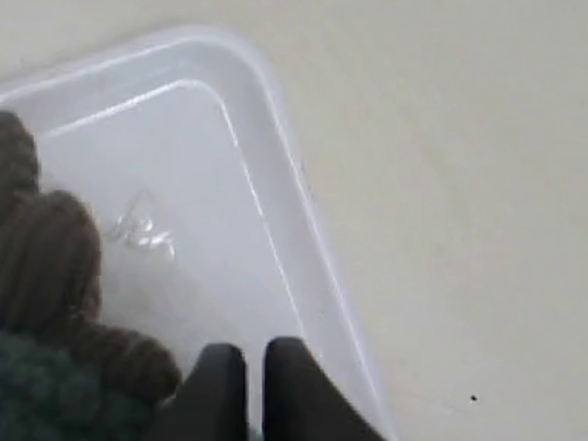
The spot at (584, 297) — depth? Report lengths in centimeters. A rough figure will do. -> 34 cm.
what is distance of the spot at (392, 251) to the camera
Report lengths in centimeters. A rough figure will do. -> 30 cm.
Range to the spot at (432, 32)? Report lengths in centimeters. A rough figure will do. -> 30 cm.
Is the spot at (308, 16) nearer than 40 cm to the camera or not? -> Yep.
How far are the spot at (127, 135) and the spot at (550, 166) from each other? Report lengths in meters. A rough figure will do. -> 0.18 m.
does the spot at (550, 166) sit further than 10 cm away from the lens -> Yep.
